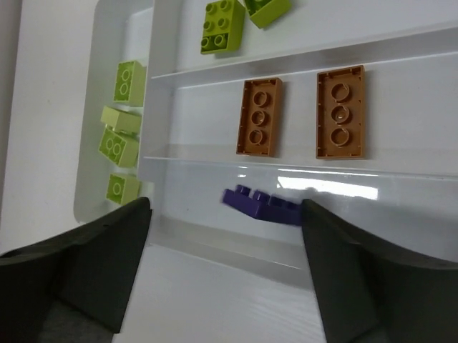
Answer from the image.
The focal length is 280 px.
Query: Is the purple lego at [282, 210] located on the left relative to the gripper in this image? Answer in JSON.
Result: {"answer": false}
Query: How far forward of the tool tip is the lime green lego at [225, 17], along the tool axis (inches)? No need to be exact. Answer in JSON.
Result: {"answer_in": 7}
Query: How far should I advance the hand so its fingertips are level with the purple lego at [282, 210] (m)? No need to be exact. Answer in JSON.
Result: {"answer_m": 0.01}
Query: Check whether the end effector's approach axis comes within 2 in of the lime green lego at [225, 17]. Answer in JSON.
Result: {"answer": true}
